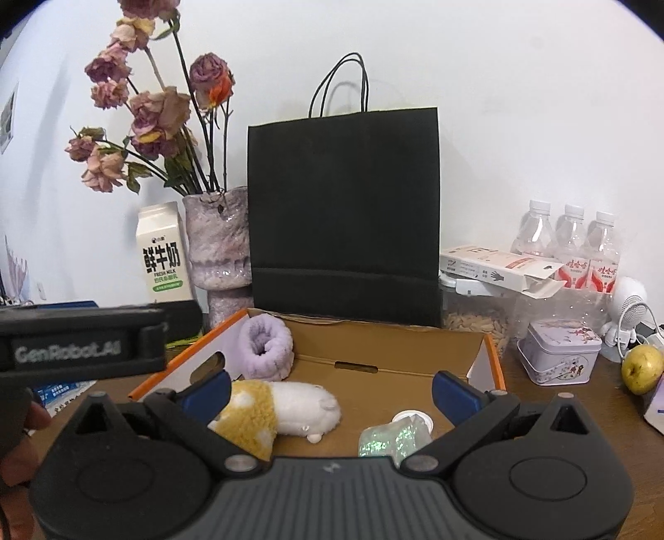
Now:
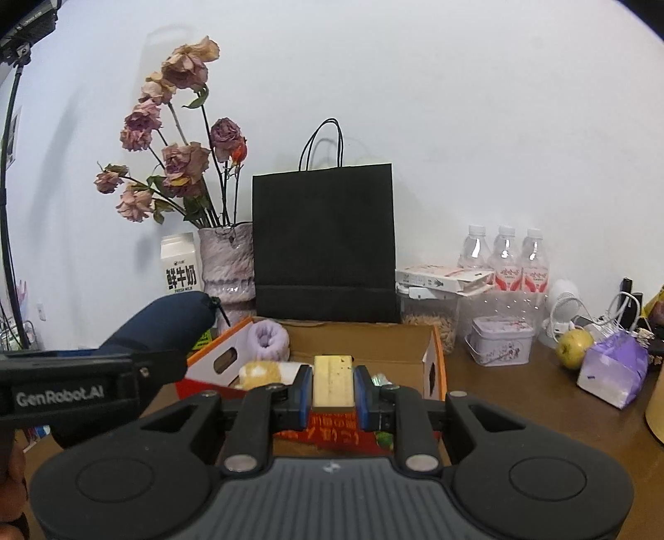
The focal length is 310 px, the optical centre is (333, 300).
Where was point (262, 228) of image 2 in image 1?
[260, 194]
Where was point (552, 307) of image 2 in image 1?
[619, 313]
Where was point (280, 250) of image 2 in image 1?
[283, 223]
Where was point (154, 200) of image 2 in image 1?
[127, 164]
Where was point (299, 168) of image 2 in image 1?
[309, 116]
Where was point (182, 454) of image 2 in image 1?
on the gripper
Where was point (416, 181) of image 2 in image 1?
[463, 138]
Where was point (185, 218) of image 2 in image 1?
[166, 184]
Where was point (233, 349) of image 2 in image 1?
[219, 354]
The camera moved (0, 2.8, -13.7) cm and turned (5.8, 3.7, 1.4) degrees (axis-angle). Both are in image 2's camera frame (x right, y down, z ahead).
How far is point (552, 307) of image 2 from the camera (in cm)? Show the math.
Match in image 1: (619, 313)
Lens distortion: too large to triangulate
Depth ≈ 48.4 cm
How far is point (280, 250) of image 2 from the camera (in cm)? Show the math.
Match in image 1: (283, 223)
Lens distortion: small
Corrected for the turn = (283, 223) rotated by (-5.8, -3.7, -1.4) degrees = (262, 256)
Disparity in x = 262 - 280 = -18 px
Pixels from centre = 262 - 333 = -71 px
Depth = (focal length · move right - pixels from centre · move ahead) / disparity = (310 · 0 - (-71) · (-13.7)) / (-18) = (0 - 972.7) / (-18) = -972.7 / (-18) = 54.0 cm
